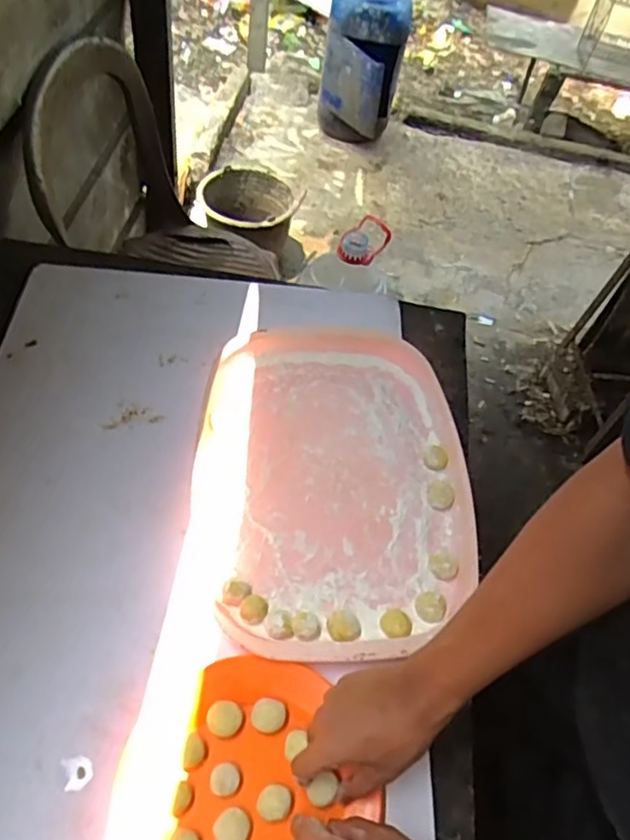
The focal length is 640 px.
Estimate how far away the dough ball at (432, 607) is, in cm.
65.4
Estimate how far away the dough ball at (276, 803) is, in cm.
54.3
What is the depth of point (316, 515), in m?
0.71
